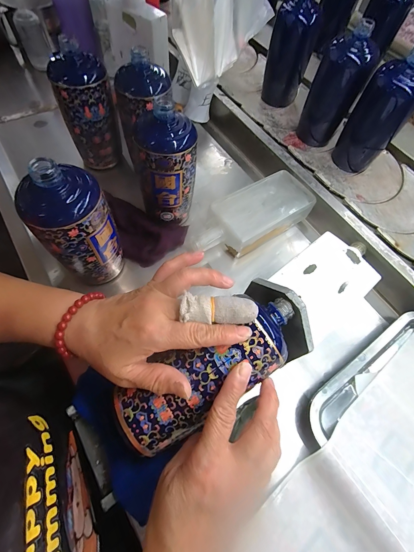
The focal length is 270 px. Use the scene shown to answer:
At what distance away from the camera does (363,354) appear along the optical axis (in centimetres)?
36.4

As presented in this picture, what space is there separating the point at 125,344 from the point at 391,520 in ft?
1.083

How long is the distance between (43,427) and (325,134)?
63.4cm

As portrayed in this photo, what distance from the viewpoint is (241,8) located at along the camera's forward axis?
382mm

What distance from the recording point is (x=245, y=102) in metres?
0.585

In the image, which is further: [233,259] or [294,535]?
[233,259]

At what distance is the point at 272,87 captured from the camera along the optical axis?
0.575m

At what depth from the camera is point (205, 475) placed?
0.637 ft

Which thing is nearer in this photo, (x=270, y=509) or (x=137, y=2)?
(x=270, y=509)

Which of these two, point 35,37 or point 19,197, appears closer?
point 19,197

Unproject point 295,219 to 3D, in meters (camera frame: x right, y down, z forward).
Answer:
(0.152, -0.099, 0.456)

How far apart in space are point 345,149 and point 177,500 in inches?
23.06

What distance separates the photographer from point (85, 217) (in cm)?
26.6

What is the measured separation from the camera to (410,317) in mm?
400

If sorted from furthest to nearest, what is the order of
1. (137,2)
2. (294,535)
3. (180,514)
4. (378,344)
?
(137,2) → (378,344) → (294,535) → (180,514)

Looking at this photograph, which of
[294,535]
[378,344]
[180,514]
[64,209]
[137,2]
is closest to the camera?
[180,514]

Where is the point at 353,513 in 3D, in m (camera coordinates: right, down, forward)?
(0.154, 0.248, 0.294)

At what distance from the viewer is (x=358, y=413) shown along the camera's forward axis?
345 mm

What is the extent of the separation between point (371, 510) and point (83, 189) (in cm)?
44.4

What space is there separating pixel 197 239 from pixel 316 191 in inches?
9.36

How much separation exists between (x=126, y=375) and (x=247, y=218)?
291 millimetres

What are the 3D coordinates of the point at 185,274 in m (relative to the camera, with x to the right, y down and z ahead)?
(-0.019, -0.002, 0.236)

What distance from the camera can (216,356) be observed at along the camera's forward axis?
9.30 inches
